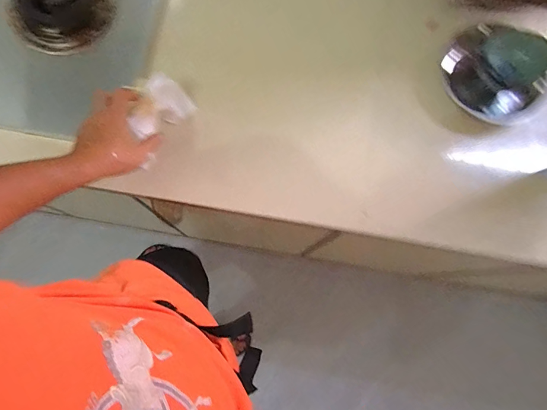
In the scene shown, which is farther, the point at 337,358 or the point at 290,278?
the point at 290,278

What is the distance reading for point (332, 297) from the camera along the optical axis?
4.773 ft

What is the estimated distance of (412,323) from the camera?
132.1 cm

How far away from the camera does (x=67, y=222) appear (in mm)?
1437

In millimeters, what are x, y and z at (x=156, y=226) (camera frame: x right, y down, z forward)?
(-452, 85, 1369)

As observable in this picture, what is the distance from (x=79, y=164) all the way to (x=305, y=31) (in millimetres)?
661

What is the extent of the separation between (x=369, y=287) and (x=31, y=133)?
3.999 feet

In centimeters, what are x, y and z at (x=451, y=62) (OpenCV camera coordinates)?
(32.7, -26.1, 69.4)

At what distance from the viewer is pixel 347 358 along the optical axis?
1.322 meters

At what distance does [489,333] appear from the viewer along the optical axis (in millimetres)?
1387

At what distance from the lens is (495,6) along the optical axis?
68.3 centimetres

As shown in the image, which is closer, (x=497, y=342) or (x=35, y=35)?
(x=35, y=35)

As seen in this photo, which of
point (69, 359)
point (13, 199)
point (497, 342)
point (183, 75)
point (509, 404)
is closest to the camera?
point (69, 359)

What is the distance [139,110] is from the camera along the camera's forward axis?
0.586 meters

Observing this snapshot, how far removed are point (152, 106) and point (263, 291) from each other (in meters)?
1.031

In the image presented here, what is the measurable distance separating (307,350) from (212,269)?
0.490 meters

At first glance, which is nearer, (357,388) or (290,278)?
(357,388)

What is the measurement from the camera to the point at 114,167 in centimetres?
48.5

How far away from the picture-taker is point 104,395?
0.756 feet

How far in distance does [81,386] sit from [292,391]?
121.3cm

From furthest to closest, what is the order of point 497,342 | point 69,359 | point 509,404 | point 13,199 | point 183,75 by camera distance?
point 497,342
point 509,404
point 183,75
point 13,199
point 69,359

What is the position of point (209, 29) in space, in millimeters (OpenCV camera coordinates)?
(-159, -434, 904)

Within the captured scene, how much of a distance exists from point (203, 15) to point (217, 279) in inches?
38.02
